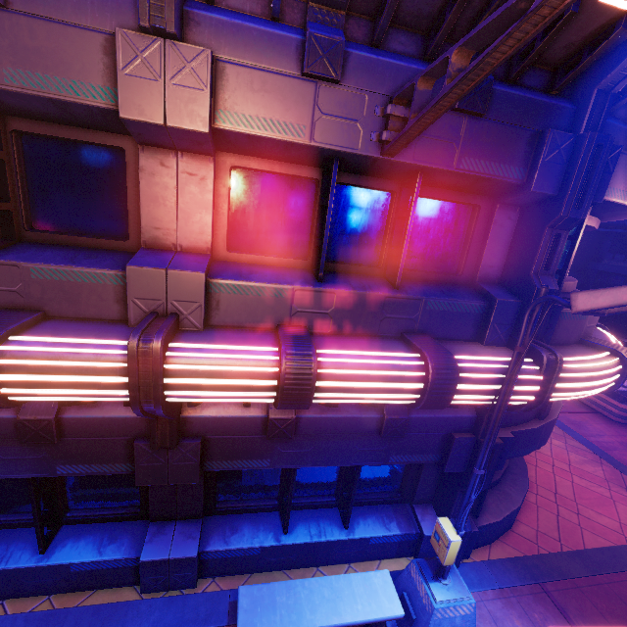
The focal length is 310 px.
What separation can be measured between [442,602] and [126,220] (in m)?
7.13

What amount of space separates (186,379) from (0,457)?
313 centimetres

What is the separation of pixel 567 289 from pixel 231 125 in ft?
21.3

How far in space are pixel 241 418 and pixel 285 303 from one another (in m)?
1.87

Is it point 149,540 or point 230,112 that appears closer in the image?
point 230,112

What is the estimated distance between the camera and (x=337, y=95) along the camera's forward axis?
11.7 ft

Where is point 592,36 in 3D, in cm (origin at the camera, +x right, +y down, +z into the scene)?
(318, -316, 358)

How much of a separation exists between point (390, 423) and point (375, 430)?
11.2 inches

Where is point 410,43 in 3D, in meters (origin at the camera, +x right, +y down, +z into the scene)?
(1.14, -3.16, 3.67)

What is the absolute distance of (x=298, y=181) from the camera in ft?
14.5

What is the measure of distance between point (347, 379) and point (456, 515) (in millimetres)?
4381

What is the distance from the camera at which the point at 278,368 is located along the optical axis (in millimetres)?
3559

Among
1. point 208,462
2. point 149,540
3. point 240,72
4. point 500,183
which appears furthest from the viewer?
point 149,540

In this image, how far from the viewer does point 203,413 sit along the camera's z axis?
451cm

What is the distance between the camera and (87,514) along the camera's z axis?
211 inches

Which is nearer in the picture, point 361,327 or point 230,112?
point 230,112

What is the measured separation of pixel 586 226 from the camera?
5859 mm

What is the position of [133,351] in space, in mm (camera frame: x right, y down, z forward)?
(-1796, 377, 3133)

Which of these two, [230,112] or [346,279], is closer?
[230,112]

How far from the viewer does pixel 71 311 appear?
3.76 meters

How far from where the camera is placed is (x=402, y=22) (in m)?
3.54

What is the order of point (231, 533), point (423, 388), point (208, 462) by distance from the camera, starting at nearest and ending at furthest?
point (423, 388) < point (208, 462) < point (231, 533)

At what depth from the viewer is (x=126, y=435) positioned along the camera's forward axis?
4.38 m
